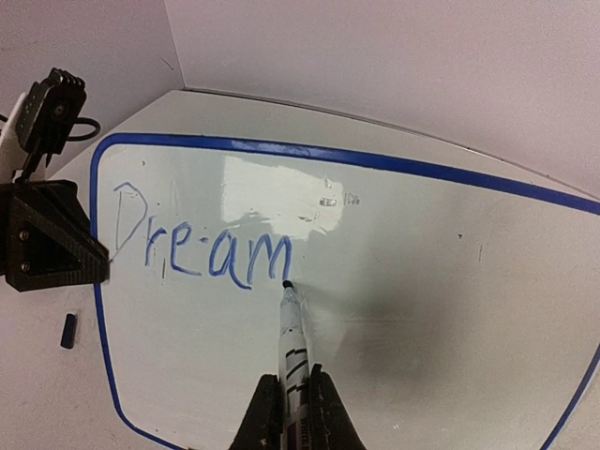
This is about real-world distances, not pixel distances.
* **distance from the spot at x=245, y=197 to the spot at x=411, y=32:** 44.9 centimeters
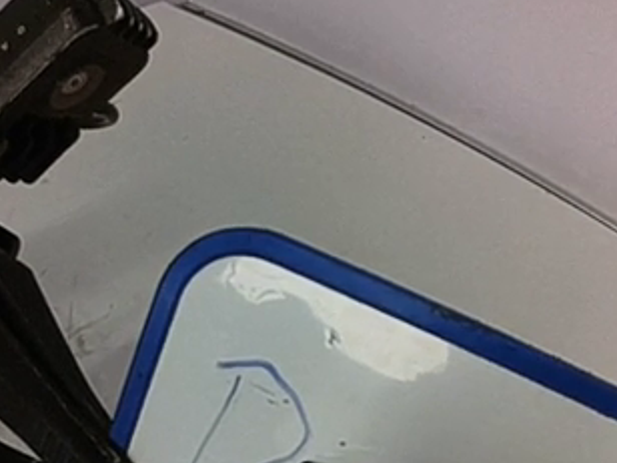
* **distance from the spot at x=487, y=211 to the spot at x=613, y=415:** 40.7 centimeters
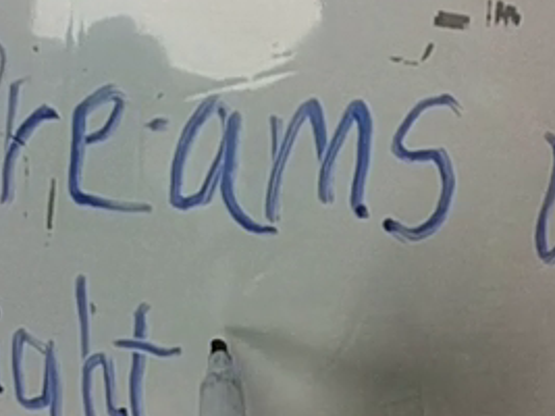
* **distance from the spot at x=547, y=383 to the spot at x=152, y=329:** 8.6 centimeters
